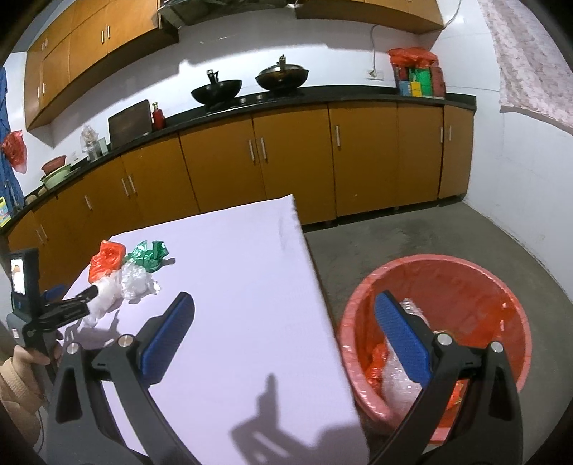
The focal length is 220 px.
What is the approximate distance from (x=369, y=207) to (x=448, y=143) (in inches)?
29.07

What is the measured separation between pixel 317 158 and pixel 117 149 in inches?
43.71

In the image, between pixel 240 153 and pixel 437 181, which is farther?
pixel 437 181

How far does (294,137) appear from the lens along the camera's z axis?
101.4cm

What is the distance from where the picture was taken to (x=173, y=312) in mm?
86

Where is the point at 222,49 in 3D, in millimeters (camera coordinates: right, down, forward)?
(-444, -1313, 1109)

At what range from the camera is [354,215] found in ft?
4.540

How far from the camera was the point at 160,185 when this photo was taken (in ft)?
3.424

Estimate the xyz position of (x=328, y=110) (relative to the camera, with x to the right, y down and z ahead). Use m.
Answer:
(0.216, -0.613, 0.953)

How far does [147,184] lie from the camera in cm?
102.4

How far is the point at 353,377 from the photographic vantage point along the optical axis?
169 mm

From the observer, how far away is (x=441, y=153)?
43.30 inches

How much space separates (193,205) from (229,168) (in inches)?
11.47

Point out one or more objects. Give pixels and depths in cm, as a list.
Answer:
- red bin (441, 322): 30.6 cm
- bags (125, 268): 29.1 cm

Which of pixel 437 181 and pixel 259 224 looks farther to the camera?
pixel 437 181

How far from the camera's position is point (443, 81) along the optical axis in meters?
1.063

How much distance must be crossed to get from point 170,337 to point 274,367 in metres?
0.153
